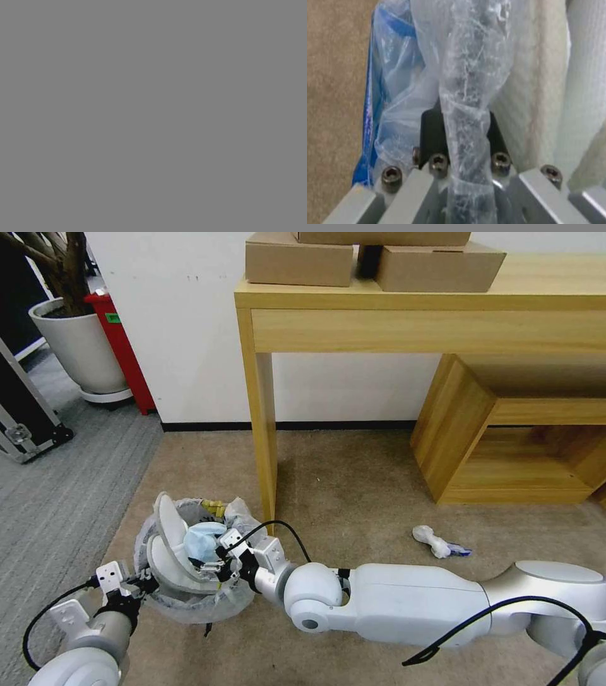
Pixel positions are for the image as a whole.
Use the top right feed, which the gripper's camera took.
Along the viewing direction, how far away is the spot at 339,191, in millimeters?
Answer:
I'd say 348 mm.
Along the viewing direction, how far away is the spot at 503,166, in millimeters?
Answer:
I'd say 103 mm.
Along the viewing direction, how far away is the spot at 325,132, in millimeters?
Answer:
I'd say 374 mm.
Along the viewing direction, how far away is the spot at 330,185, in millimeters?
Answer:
I'd say 346 mm.
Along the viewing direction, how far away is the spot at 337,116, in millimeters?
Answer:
I'd say 393 mm.
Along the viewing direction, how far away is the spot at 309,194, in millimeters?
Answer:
I'd say 331 mm.
